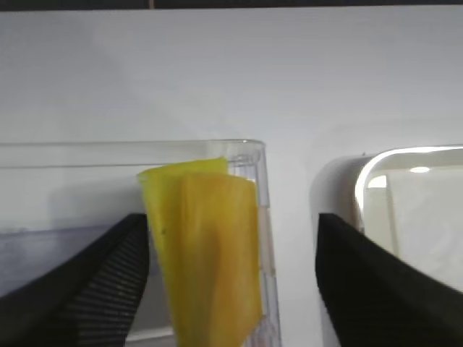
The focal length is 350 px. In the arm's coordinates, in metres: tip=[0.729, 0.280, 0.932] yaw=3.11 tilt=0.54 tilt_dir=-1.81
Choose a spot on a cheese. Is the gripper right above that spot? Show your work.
Cheese: at (207, 245)
Spot straight below the gripper: (223, 231)
Error right in the image: about -0.007 m
Error up in the image: about -0.005 m
Image right, in the arm's axes = (cos(yaw), sin(yaw)) = (cos(3.11), sin(3.11)) = (-1.000, 0.032)
Image up, in the arm's axes = (-sin(yaw), cos(yaw)) = (-0.032, -1.000)
Move = error right * image right + error up * image up = -0.007 * (-1.000, 0.032) + (-0.005) * (-0.032, -1.000) = (0.007, 0.005) m
Goal = tip + move = (0.729, 0.280) + (0.007, 0.005) = (0.736, 0.285) m
Distance to move = sqrt(0.007^2 + 0.005^2) = 0.009 m
Lined up (within 0.02 m)? 0.009 < 0.02, so yes
